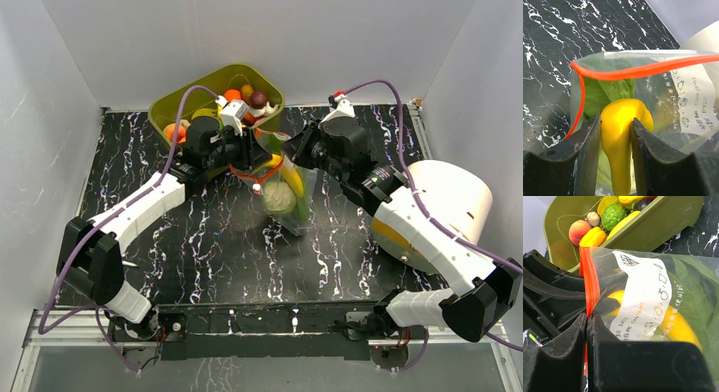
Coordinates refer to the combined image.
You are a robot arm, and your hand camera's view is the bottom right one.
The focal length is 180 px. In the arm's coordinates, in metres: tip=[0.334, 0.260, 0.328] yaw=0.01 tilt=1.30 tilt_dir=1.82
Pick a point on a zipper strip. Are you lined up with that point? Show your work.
Zipper strip: at (589, 281)
Spot straight below the gripper: (685, 339)
Gap right in the picture ≈ 0.004 m
Gap up in the picture ≈ 0.029 m
Picture right, in the arm's axes = (cos(yaw), sin(yaw)) = (cos(0.01), sin(0.01)) = (1.000, 0.010)
Picture up, in the arm's axes = (-sin(yaw), cos(yaw)) = (-0.010, 1.000)
Move = gap right × picture right + gap up × picture up = 0.004 × (1.000, 0.010) + 0.029 × (-0.010, 1.000) = (0.004, 0.029) m
Goal = tip + move = (0.334, 0.260) + (0.004, 0.029) = (0.338, 0.289) m
Distance to move = √(0.004² + 0.029²) = 0.029 m
Lined up (within 0.02 m)? 0.029 ≥ 0.02, so no
